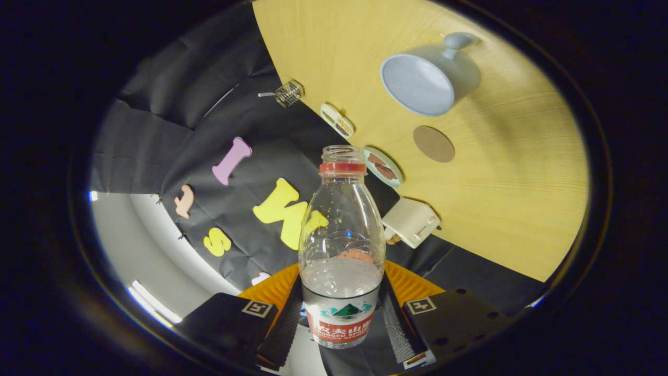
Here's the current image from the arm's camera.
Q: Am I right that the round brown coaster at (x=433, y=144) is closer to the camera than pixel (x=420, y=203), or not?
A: yes
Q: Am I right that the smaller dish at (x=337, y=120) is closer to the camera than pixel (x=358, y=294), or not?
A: no
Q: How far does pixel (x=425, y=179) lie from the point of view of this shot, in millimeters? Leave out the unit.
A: 440
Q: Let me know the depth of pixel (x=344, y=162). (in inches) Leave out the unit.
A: 3.8
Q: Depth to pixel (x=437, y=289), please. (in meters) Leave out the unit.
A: 0.071
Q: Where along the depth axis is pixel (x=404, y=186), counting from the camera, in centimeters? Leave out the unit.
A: 61.4
